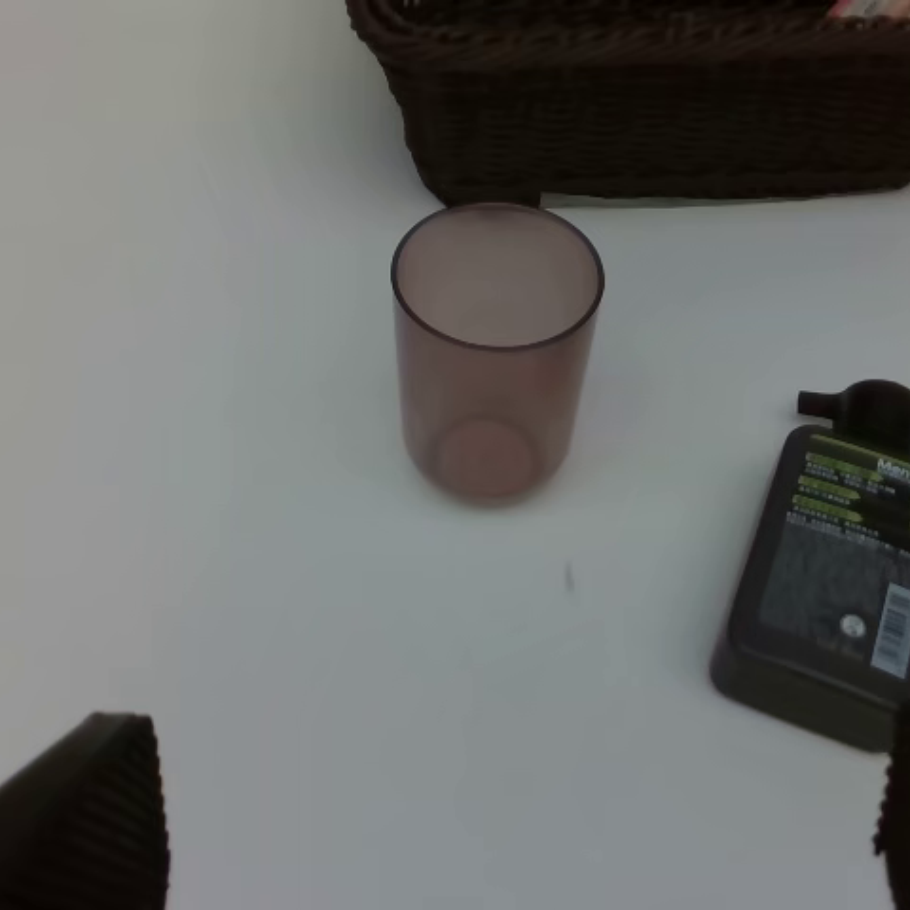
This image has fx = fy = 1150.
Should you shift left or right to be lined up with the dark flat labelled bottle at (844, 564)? Going by the photo, right.
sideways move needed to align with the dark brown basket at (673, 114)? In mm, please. It's 74 mm to the right.
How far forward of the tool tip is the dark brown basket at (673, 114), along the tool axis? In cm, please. 39.8 cm ahead.
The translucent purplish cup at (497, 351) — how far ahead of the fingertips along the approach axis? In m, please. 0.236 m.
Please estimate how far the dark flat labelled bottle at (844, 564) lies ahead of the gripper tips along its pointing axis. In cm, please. About 24.2 cm, forward only.
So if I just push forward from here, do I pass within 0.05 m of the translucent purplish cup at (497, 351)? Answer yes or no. yes
